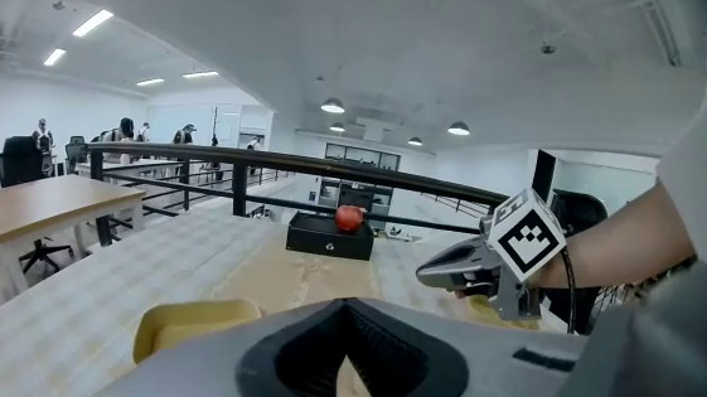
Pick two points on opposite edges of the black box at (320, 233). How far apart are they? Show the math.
Physical span ≈ 23.6 cm
Opposite edges: (289, 229), (372, 242)
Span in the image = √((372 − 289)² + (242 − 229)²) = 84 px
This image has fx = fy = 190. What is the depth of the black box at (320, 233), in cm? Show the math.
Distance = focal length × physical span / span in the image = 190 × 23.6 / 84 = 53.4 cm
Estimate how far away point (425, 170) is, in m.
6.763
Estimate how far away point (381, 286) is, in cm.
42.5
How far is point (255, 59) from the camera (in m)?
2.739
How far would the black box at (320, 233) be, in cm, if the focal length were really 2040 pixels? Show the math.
Distance = focal length × physical span / span in the image = 2040 × 23.6 / 84 = 573.1 cm
